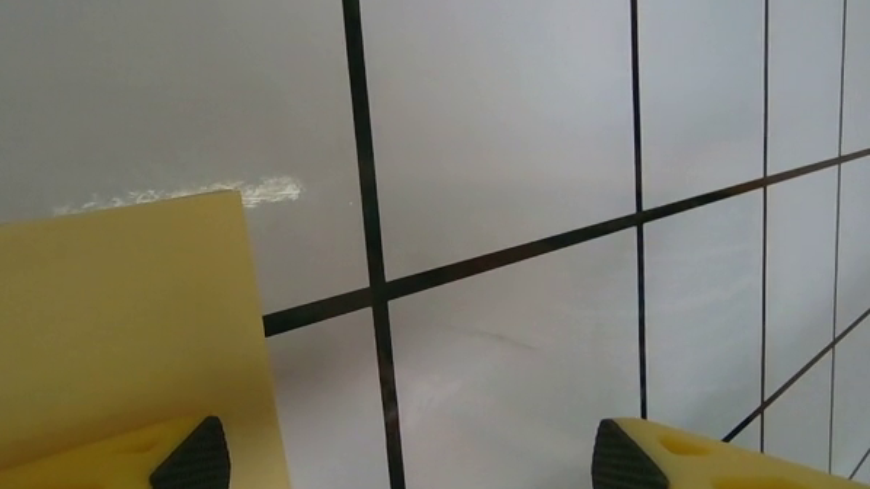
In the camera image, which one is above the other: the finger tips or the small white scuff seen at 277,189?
the small white scuff seen at 277,189

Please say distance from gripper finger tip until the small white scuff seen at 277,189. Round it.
roughly 2 in

